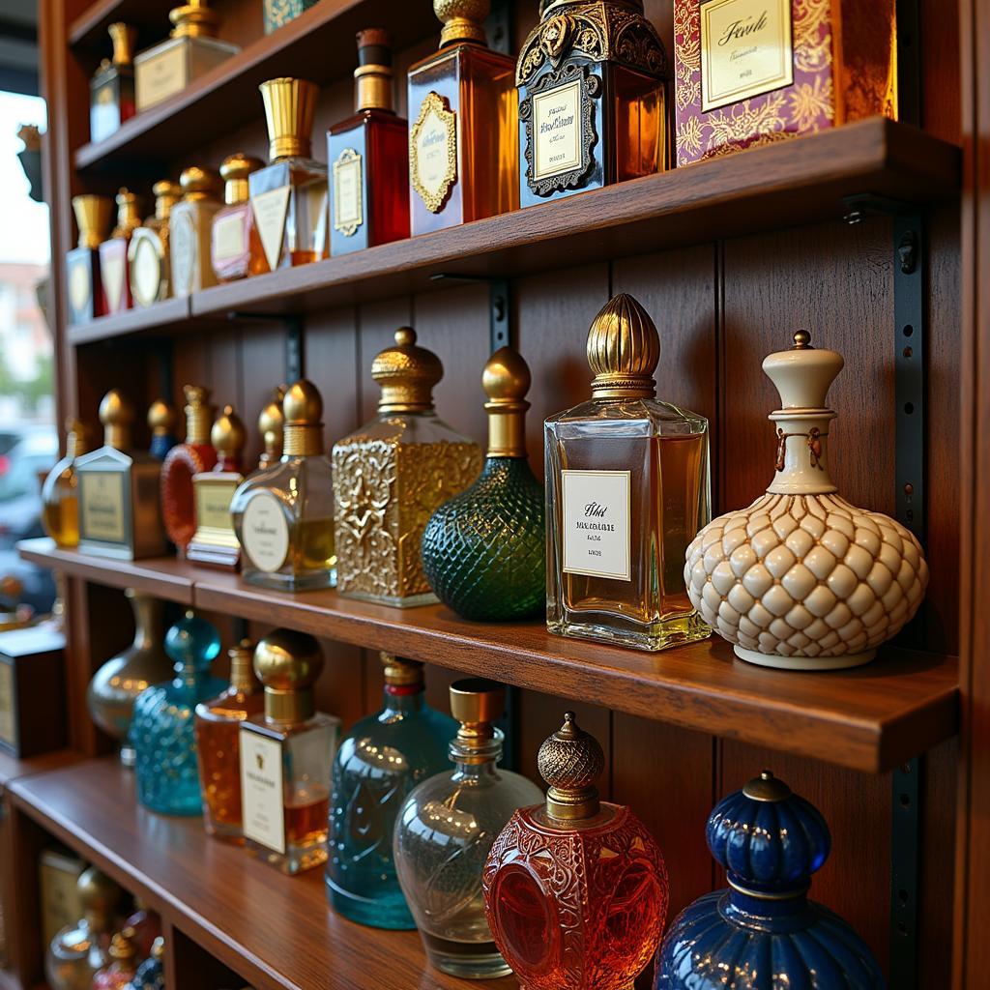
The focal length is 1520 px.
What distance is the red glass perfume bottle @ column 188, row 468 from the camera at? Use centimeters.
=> around 105.5 cm
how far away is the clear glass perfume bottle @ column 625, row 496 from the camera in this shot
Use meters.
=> around 0.688 m
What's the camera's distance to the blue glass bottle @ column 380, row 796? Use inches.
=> around 33.2 in
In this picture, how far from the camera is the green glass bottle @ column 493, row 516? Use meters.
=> around 0.753 m
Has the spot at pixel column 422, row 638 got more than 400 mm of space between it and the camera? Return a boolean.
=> true
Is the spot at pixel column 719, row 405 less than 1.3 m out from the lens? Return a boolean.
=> true
